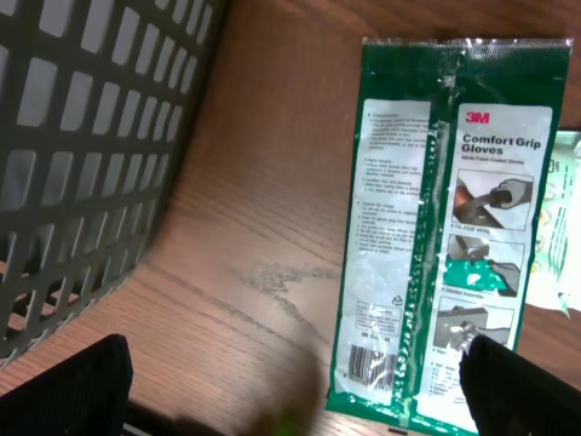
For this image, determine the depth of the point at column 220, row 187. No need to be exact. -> 331 mm
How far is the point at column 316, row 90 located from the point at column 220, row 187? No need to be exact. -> 111 mm
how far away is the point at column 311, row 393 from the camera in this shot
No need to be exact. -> 335 mm
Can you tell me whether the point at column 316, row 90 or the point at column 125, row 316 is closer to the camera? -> the point at column 316, row 90
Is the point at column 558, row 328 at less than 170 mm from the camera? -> nope
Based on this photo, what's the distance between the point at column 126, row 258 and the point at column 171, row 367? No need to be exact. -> 123 mm
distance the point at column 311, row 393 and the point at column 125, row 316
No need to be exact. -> 181 mm
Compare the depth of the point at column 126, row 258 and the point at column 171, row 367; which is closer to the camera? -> the point at column 126, row 258
